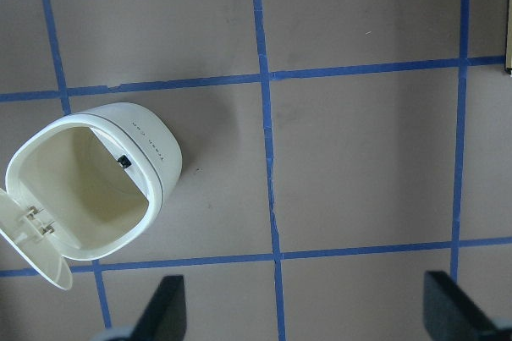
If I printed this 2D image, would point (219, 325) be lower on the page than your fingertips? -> Yes.
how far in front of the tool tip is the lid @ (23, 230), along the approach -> Approx. 18.1 cm.
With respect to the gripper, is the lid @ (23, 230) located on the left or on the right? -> Left.
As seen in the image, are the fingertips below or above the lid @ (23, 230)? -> Below.
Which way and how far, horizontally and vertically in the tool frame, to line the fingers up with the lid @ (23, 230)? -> 23.2 cm left, 3.8 cm down.
